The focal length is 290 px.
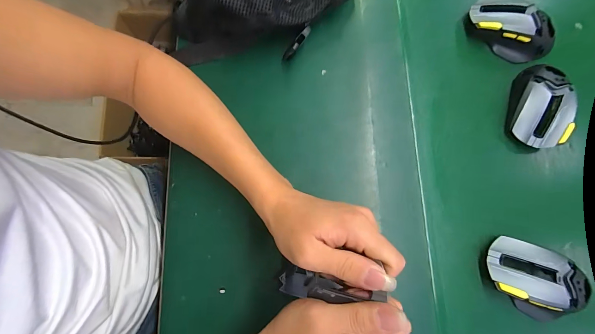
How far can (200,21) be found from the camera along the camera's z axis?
36.8 cm

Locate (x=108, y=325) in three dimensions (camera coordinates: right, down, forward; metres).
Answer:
(-0.219, 0.185, 0.337)

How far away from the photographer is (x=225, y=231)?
0.340 m

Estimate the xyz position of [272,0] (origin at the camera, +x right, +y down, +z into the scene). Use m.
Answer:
(-0.028, -0.190, 0.331)

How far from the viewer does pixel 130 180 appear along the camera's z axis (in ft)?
1.367

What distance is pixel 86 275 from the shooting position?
311 mm

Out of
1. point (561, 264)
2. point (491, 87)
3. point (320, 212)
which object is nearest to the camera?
point (320, 212)

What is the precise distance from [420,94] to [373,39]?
0.097 metres

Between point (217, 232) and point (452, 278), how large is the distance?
27.6cm

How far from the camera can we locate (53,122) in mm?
986

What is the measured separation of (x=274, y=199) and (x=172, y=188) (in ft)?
0.515

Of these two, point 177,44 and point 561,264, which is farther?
point 177,44

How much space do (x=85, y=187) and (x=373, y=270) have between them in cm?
35.5

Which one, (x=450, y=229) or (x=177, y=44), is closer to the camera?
(x=450, y=229)

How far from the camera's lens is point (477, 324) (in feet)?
1.039

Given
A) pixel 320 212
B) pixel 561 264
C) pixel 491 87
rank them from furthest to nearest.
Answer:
1. pixel 491 87
2. pixel 561 264
3. pixel 320 212

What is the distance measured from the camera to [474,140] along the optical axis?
0.369 m

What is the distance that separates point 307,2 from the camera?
35.6 centimetres

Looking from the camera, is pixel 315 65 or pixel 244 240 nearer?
pixel 244 240

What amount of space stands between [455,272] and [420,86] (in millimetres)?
233

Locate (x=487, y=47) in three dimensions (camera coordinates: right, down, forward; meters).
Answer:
(0.257, -0.161, 0.392)

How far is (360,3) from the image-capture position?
39.9cm

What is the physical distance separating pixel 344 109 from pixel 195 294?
28.0cm
